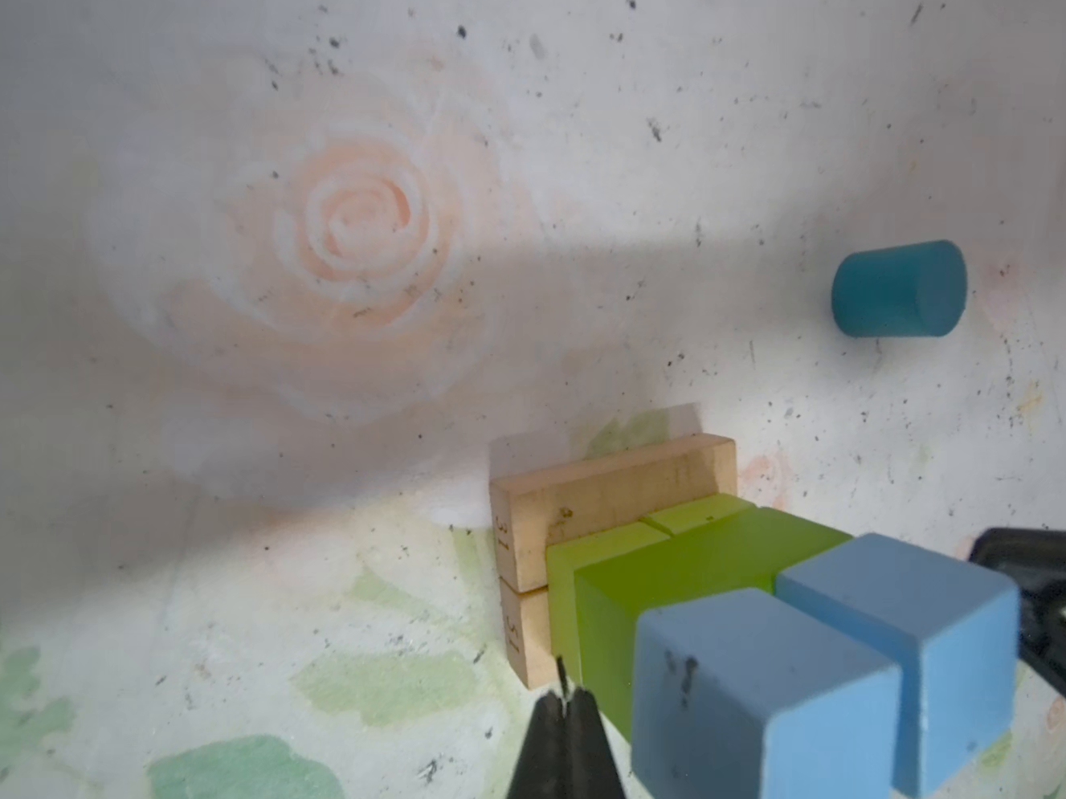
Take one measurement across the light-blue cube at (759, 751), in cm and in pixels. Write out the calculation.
True size ≈ 4.1 cm
Edges: (633, 743), (892, 761)
Size in the image = √((892 − 633)² + (761 − 743)²) = 260 px
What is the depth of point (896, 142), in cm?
20.7
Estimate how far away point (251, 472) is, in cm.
11.8
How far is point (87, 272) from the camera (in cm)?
10.2
